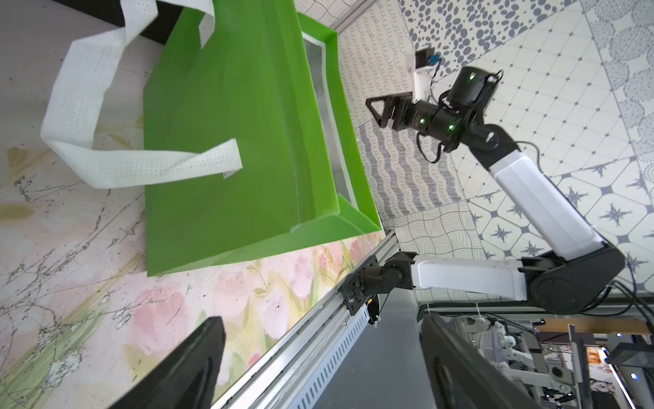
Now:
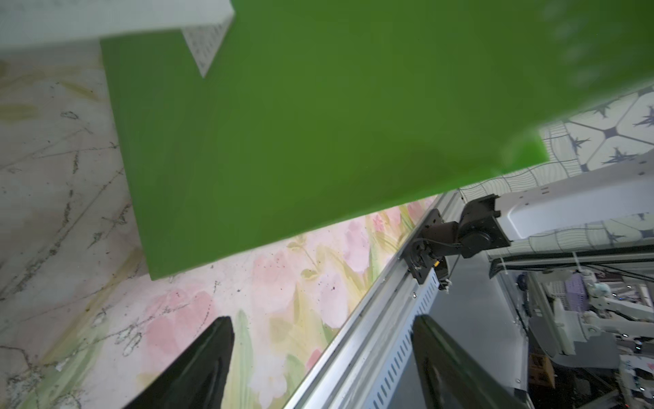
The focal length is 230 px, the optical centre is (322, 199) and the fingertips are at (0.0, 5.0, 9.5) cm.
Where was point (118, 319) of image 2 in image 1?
[117, 302]
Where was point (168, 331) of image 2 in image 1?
[148, 317]
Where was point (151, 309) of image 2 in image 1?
[140, 299]
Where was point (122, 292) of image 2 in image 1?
[123, 283]
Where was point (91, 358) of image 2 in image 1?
[94, 326]
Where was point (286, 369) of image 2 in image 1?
[230, 364]
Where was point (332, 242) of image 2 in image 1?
[282, 270]
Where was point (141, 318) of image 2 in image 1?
[132, 303]
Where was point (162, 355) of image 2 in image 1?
[142, 333]
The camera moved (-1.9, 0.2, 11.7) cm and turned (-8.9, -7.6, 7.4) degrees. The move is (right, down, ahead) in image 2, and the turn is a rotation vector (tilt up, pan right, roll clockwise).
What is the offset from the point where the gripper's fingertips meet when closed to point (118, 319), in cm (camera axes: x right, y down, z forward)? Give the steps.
Match in image 1: (117, 302)
Lens distortion: small
Corrected for the turn = (117, 302) rotated by (8.9, 7.6, -7.4) degrees = (186, 274)
Disparity in x = 186 - 118 = 68 px
Pixels from centre = 186 - 322 = -136 px
Depth = (focal length × move right - pixels from centre × move ahead) / disparity = (230 × (-1.9) - (-136) × 11.7) / 68 = (-437 - (-1591.2)) / 68 = 1154.2 / 68 = 17.0 cm
Right of the camera ≈ -15.2 cm
Down from the camera ≈ 8.3 cm
From the fingertips = (right, down, depth) - fingertips = (-15.2, 8.3, 17.0) - (0.0, 5.0, 9.5) = (-15.2, 3.3, 7.5) cm
Would the fingertips close on that exact spot? no
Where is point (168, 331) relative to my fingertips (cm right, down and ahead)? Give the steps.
Match in image 1: (148, 317)
Lens distortion: small
Corrected for the turn = (148, 317) rotated by (8.9, 7.6, -7.4) degrees = (213, 284)
Disparity in y = 284 - 331 = -47 px
Pixels from centre = 284 - 199 = 85 px
Depth = (focal length × move down - pixels from centre × move ahead) / disparity = (230 × 0.2 - 85 × 11.7) / (-47) = (46 - 994.5) / (-47) = -948.5 / (-47) = 20.2 cm
Right of the camera ≈ -13.6 cm
Down from the camera ≈ 10.9 cm
From the fingertips = (right, down, depth) - fingertips = (-13.6, 10.9, 20.2) - (0.0, 5.0, 9.5) = (-13.6, 5.9, 10.7) cm
Would the fingertips close on that exact spot? no
